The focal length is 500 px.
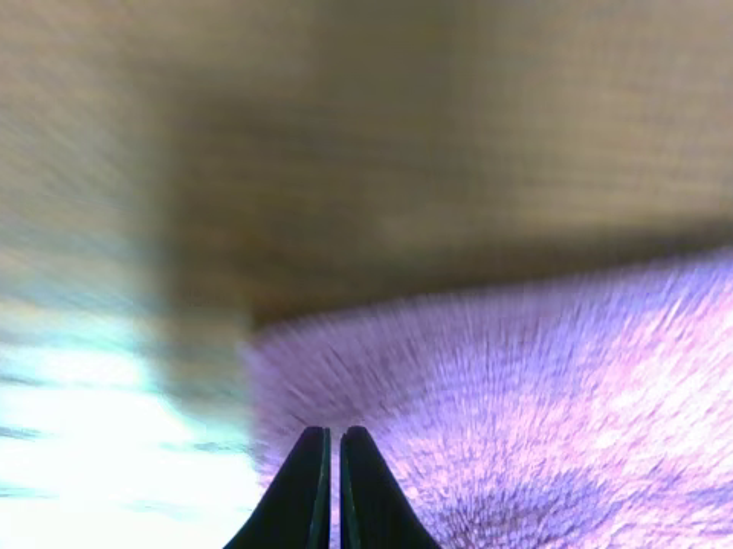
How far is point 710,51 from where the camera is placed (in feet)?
0.472

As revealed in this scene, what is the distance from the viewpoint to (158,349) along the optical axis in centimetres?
11.7

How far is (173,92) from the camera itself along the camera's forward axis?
109 millimetres

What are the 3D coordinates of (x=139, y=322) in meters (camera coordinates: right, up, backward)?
(-0.054, -0.011, -0.114)

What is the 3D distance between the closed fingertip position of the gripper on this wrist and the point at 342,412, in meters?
0.032

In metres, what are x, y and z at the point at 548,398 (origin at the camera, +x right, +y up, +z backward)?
(0.050, -0.034, -0.140)

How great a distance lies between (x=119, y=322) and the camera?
0.113 m

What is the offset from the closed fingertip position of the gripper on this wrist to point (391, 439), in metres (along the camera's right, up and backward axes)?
(0.014, -0.010, -0.036)

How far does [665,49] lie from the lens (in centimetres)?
14.0

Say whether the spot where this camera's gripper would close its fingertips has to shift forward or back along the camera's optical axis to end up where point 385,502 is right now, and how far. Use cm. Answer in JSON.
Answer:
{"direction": "back", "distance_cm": 3.1}

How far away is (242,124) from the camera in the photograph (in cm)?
11.4

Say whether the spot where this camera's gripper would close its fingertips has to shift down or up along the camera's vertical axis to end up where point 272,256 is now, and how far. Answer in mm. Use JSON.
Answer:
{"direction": "up", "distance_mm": 38}

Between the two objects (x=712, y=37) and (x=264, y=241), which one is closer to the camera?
(x=264, y=241)

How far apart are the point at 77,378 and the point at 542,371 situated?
119 mm

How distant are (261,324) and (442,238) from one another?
0.051m

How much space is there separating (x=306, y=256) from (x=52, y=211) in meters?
0.059

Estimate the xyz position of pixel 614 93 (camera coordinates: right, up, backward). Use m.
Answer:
(0.067, 0.049, -0.138)

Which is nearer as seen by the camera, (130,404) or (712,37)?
(130,404)

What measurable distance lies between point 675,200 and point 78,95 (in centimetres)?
15.9

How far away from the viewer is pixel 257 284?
0.395 feet

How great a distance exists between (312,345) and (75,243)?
0.198 ft

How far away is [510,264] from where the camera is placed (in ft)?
0.451

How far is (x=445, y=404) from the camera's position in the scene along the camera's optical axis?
133 millimetres

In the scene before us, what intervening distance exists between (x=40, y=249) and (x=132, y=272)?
20 millimetres
